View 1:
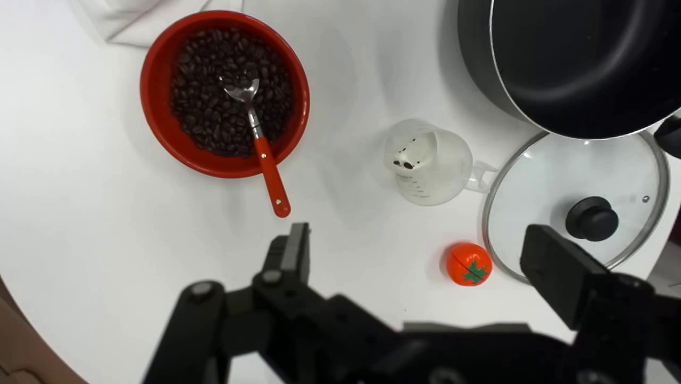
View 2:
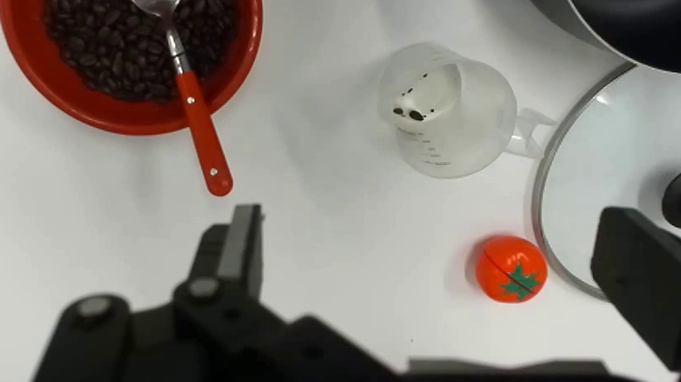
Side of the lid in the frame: right.
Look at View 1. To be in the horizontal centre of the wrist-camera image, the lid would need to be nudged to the left.
